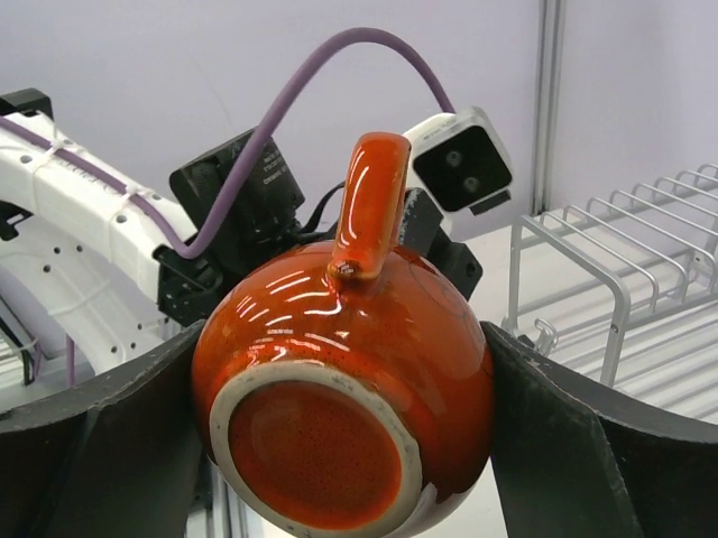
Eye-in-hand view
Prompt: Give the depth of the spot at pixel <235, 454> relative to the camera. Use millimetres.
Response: approximately 101 mm

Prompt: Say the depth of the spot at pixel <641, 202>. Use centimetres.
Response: approximately 49.5 cm

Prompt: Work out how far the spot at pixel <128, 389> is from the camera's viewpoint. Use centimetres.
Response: approximately 8.9 cm

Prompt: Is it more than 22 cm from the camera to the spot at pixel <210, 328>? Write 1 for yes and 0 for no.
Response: 0

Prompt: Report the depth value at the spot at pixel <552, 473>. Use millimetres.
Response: approximately 88 mm

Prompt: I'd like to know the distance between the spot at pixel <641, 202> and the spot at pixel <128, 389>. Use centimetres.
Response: approximately 55.8 cm

